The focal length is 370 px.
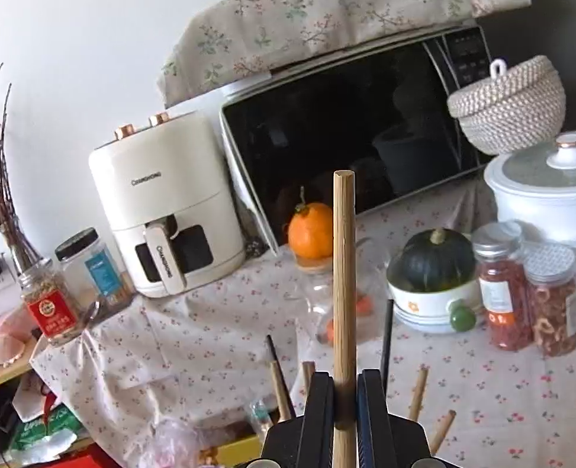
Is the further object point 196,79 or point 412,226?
point 412,226

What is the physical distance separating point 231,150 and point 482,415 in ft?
1.66

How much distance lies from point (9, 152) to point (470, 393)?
107.1 centimetres

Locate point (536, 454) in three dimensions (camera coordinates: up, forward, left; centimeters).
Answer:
(-20.9, 32.8, -23.1)

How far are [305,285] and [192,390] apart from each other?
1.124 feet

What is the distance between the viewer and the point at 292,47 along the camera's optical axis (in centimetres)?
60.3

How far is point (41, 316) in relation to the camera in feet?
2.41

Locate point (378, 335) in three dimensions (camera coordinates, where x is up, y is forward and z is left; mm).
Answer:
(-144, 605, -128)

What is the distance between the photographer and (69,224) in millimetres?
965

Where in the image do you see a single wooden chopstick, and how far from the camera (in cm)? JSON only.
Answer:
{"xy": [344, 281], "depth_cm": 13.0}

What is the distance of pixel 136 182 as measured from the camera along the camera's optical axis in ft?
2.33

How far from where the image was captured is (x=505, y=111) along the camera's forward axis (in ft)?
1.66

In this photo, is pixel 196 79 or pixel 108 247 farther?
pixel 108 247

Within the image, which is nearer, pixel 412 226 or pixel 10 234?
pixel 412 226

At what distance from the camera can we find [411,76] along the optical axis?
0.66 meters

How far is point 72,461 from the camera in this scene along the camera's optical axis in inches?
34.58

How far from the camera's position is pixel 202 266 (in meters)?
0.77

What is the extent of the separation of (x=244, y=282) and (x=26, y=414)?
629 mm
